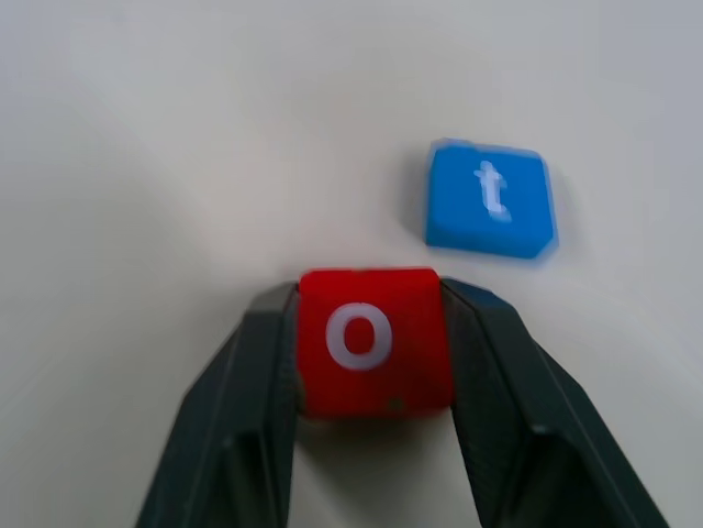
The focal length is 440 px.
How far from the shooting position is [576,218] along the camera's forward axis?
0.124 metres

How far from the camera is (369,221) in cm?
12.2

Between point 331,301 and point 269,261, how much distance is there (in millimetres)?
26

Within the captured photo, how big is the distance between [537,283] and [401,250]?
37 mm

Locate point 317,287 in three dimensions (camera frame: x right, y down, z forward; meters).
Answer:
(-0.006, 0.005, 0.098)

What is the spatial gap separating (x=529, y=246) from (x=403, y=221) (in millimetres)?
34

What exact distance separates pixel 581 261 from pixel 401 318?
0.195ft

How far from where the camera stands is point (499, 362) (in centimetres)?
6.5

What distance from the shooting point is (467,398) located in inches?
3.08

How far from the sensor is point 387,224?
12.1 centimetres

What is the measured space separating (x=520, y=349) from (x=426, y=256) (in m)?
0.052

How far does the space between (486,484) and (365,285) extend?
0.149 feet

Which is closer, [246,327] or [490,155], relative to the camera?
[246,327]

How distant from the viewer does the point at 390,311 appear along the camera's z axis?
94 millimetres

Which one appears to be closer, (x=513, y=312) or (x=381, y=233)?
(x=513, y=312)

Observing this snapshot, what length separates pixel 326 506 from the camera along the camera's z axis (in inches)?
3.46

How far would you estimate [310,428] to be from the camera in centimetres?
9.9

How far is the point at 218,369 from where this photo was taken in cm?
6.8

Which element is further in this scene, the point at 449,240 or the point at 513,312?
the point at 449,240

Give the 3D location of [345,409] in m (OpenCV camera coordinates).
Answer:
(0.000, 0.029, 0.087)

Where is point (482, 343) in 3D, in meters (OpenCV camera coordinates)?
(0.022, 0.013, 0.070)
